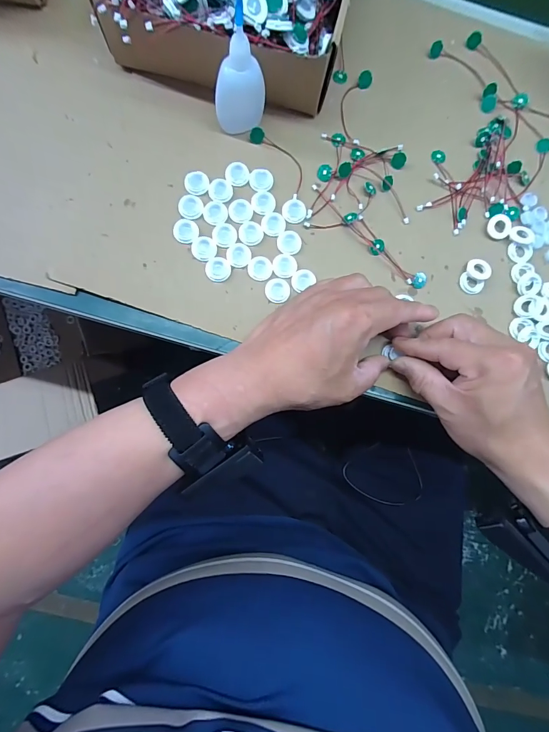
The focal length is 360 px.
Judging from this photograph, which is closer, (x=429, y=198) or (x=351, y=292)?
(x=351, y=292)

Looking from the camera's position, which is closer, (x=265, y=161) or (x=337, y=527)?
(x=265, y=161)

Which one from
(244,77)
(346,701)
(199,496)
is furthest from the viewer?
(199,496)

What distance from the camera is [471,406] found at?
271 mm

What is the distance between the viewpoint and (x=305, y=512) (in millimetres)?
424

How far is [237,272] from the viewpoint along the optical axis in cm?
33.4

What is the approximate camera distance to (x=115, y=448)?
0.237 m

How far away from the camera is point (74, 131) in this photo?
13.37 inches

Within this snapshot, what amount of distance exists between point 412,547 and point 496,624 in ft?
2.944

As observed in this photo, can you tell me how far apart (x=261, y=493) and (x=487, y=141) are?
1.471 feet

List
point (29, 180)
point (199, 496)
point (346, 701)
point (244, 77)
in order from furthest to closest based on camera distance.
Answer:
point (199, 496) > point (29, 180) > point (244, 77) > point (346, 701)

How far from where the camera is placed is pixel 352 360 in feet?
0.904

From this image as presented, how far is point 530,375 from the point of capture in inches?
10.06

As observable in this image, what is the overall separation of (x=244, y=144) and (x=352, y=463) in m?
0.397

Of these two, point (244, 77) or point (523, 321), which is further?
point (523, 321)

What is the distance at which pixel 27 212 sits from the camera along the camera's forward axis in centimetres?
32.8

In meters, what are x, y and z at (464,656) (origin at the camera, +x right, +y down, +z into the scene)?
(0.521, 0.797, 0.984)

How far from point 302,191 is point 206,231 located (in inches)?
4.02

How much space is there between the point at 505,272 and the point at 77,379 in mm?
751

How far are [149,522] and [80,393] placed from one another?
40.9cm

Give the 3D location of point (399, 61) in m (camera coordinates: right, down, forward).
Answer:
(0.130, -0.316, 0.373)

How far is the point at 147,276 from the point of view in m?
0.327

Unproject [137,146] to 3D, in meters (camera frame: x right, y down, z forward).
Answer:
(-0.130, -0.209, 0.340)
